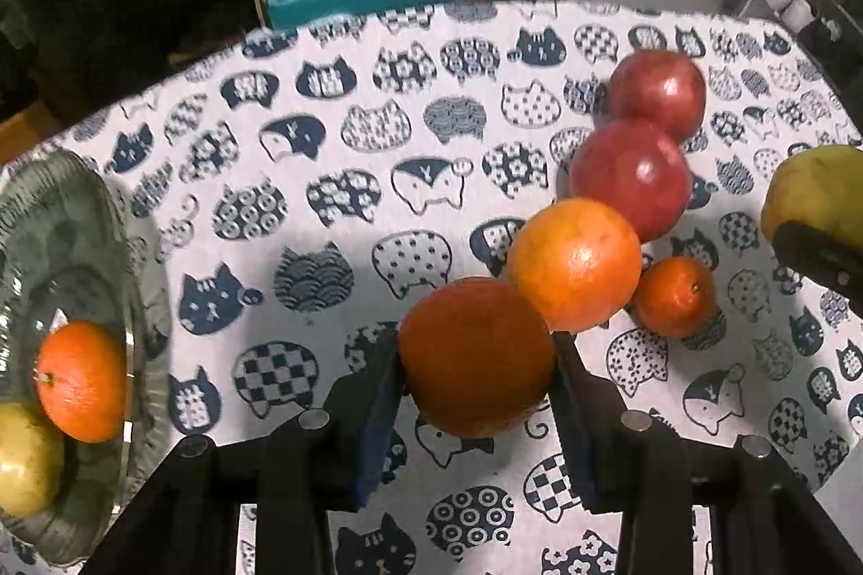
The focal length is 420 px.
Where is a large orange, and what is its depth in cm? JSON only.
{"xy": [476, 349], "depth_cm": 9.7}
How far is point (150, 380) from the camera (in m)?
0.157
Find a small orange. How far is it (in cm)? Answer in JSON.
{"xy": [676, 294], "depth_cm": 19.1}
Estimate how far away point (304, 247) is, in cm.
19.7
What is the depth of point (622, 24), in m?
0.299
